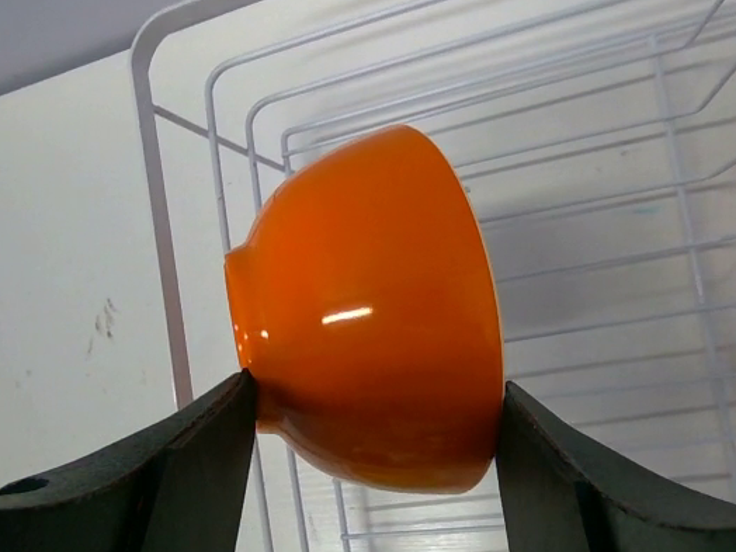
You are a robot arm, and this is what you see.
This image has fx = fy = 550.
the orange bowl span across:
0.06 m
distance from camera to the orange bowl:
0.12 m
depth of the rack:
0.28 m
